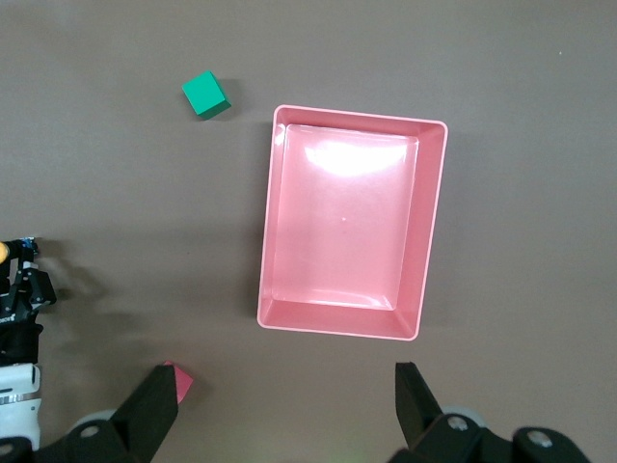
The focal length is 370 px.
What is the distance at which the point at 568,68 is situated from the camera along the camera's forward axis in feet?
1.96

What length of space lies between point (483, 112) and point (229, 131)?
0.42m

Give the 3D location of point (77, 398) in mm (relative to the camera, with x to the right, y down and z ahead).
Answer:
(-436, 310, 689)

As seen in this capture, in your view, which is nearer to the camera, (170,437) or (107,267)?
(107,267)

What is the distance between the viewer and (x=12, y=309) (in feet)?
1.59

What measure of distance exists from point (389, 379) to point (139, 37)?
0.72 m

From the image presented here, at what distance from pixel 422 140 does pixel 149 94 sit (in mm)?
449

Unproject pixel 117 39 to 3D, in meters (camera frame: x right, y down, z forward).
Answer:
(-0.310, -0.311, 0.591)

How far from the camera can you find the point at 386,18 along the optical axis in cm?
58.8

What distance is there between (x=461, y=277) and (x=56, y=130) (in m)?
0.73

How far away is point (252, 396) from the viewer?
0.69 m

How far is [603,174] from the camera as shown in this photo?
2.050 ft

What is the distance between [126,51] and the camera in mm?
595

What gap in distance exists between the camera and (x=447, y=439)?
0.320 ft

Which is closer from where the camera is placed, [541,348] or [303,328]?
[303,328]

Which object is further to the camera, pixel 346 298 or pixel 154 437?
pixel 346 298

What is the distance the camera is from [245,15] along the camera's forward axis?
23.10 inches

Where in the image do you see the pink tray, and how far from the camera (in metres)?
[429, 222], 0.556 metres
